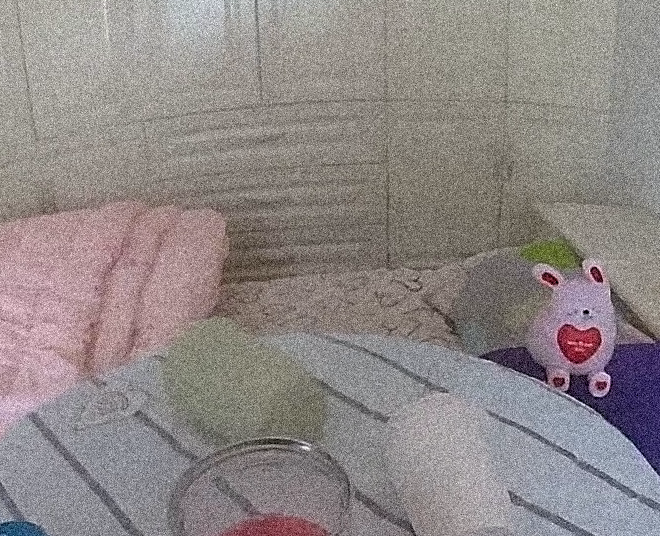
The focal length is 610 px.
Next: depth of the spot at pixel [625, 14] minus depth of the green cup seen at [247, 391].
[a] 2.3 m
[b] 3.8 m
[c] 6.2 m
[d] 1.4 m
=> [d]
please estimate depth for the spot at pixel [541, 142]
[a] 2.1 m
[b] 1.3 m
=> [a]
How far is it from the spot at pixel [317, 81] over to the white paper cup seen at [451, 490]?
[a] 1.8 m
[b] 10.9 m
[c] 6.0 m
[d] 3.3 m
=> [a]
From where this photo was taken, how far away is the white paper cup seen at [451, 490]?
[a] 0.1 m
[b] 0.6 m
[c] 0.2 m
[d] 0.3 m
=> [d]
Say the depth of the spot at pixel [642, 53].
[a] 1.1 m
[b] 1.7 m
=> [b]
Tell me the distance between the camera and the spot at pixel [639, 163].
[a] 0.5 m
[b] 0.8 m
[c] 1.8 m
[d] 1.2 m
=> [c]
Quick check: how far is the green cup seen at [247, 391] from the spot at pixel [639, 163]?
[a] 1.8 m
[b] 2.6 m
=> [a]
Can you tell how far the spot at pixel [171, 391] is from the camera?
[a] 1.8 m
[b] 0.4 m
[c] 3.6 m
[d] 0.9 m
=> [b]
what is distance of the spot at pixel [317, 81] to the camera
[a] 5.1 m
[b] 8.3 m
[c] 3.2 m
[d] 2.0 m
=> [d]
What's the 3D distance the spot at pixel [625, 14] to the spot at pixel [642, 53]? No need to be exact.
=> 0.2 m
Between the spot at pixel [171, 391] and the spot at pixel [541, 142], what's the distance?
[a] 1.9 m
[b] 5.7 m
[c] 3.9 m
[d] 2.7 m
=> [a]
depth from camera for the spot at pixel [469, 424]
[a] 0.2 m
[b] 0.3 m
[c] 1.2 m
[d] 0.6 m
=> [b]
